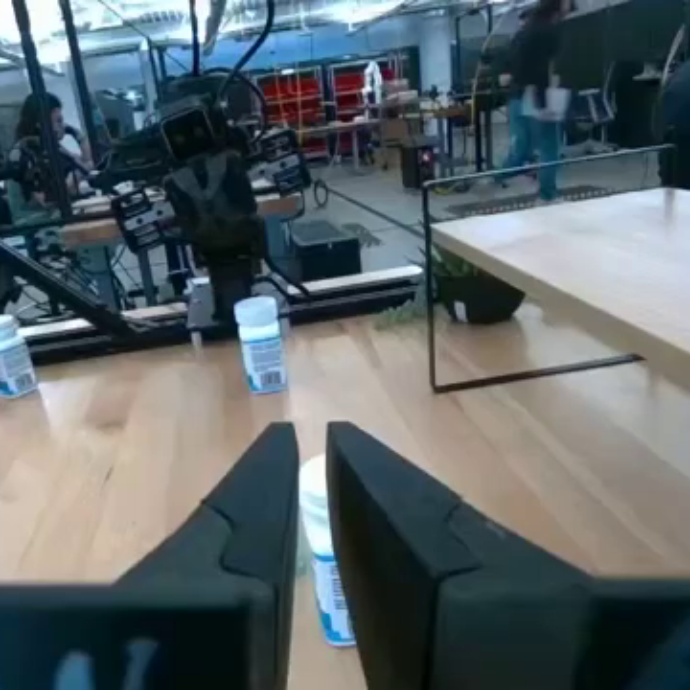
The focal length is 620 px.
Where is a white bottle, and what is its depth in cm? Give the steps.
Location: (257, 307)
Opposite edges: (253, 297), (269, 391)
Span in pixels = sqrt((269 - 253)**2 + (391 - 297)**2) = 95 px
Physical span ~ 8.8 cm
Distance = focal length * physical span / span in pixels = 620 * 8.8 / 95 = 57.4 cm
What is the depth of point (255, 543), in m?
0.06
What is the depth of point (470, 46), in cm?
396.5
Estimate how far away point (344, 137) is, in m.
4.08
